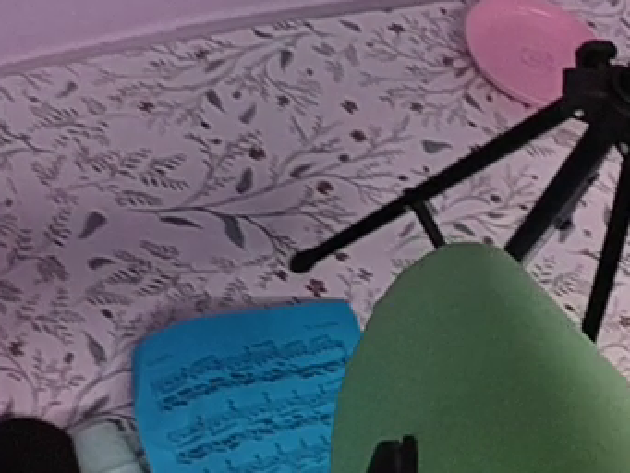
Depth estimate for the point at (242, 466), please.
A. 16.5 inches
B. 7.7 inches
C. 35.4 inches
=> A. 16.5 inches
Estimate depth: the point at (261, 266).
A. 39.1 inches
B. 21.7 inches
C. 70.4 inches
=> B. 21.7 inches
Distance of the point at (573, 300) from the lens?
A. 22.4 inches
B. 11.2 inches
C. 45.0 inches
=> A. 22.4 inches
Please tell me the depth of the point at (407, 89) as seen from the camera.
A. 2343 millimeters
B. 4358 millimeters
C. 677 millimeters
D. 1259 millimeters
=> C. 677 millimeters
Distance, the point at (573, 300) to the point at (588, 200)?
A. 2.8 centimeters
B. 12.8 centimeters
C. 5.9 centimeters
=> B. 12.8 centimeters
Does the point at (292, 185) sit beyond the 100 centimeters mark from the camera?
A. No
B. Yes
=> A. No
